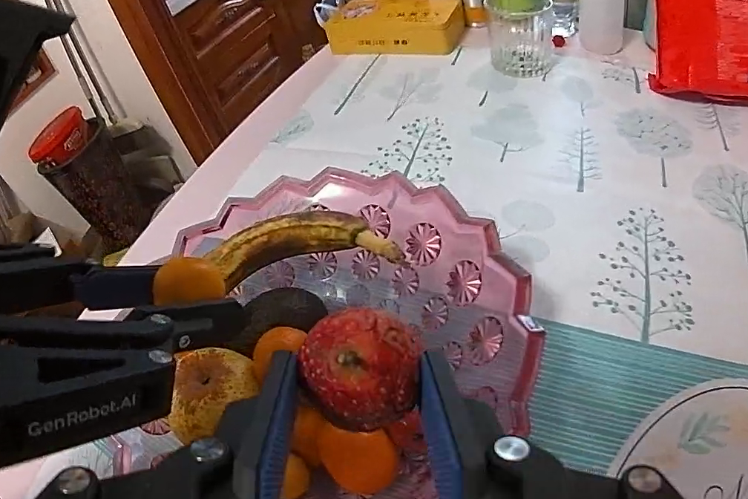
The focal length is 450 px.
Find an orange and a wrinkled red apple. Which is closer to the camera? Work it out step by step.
Orange: pixel (361, 461), depth ≈ 21.0 cm
Wrinkled red apple: pixel (357, 361), depth ≈ 10.8 cm
Compare the depths: 10.8 < 21.0
Answer: wrinkled red apple
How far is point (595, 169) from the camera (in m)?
0.373
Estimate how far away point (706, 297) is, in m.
0.267
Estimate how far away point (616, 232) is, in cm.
32.5
